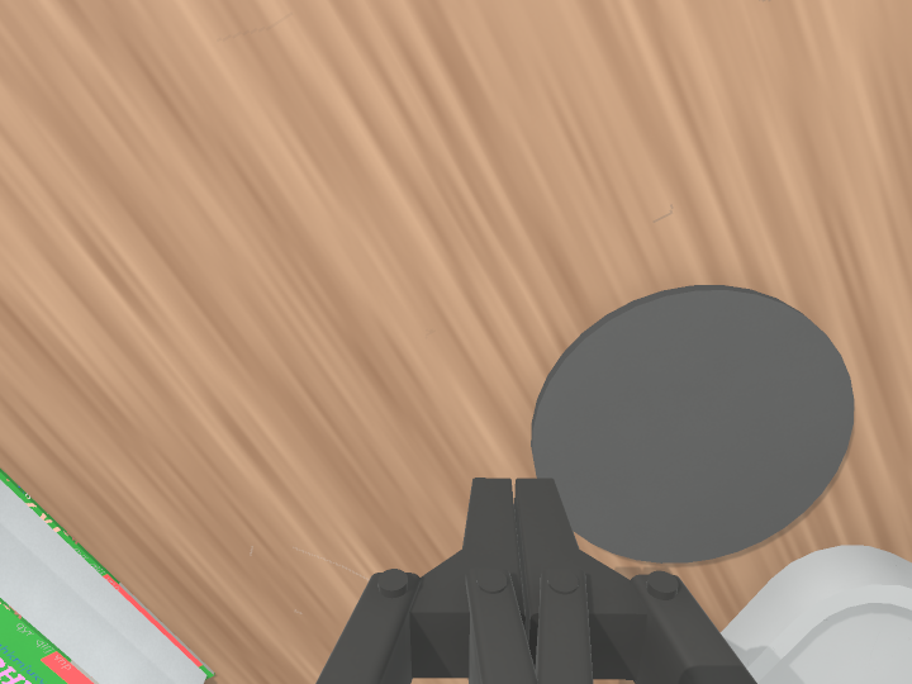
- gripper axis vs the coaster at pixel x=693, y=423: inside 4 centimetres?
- No
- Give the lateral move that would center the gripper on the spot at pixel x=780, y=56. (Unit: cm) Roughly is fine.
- Right 6 centimetres
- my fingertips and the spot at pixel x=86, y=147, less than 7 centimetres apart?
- No
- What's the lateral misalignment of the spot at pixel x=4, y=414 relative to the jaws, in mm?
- Left 139 millimetres
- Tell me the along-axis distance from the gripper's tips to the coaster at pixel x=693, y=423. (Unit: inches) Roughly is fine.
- Approx. 2 inches
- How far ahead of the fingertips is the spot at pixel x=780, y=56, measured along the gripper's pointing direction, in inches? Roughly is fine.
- Approx. 2 inches
